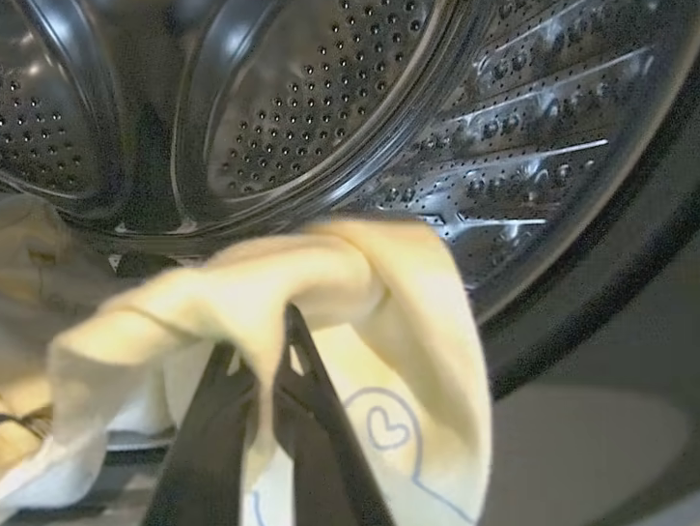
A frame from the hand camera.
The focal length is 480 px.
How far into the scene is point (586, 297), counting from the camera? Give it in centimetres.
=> Estimated at 15.8 centimetres.
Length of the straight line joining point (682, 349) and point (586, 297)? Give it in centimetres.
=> I'd say 3.0 centimetres.
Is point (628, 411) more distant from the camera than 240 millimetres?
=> nope
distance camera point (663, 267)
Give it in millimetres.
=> Maybe 141 millimetres.
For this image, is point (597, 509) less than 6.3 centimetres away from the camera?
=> nope
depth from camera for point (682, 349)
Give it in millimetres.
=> 132 millimetres.
